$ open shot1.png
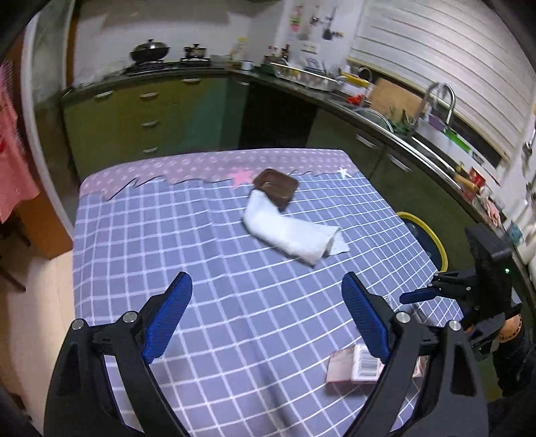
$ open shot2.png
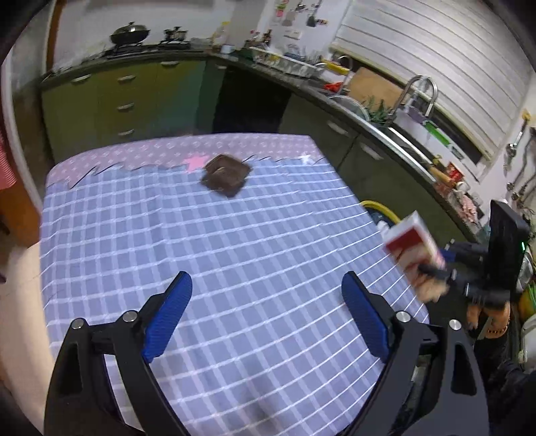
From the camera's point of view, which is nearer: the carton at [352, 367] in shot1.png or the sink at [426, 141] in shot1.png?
carton
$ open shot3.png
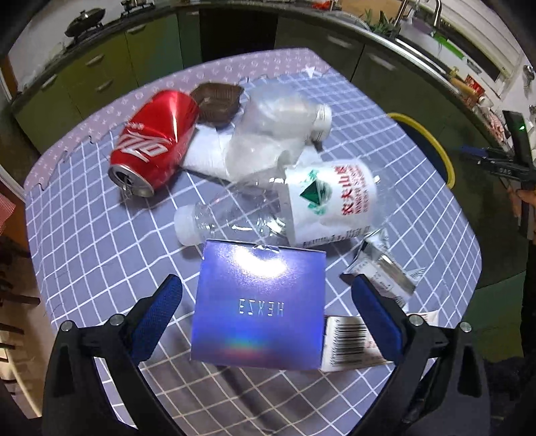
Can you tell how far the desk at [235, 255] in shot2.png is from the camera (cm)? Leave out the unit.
26.7
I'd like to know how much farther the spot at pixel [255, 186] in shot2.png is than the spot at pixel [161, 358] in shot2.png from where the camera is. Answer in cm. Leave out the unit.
21.0
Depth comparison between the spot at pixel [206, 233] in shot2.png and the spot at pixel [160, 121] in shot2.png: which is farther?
spot at pixel [160, 121] in shot2.png
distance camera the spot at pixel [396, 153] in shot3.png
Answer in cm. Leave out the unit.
25.3
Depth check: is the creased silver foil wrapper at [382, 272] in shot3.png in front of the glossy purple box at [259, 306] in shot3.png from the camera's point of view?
No
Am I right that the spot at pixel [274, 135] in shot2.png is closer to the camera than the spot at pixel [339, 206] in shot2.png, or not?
No
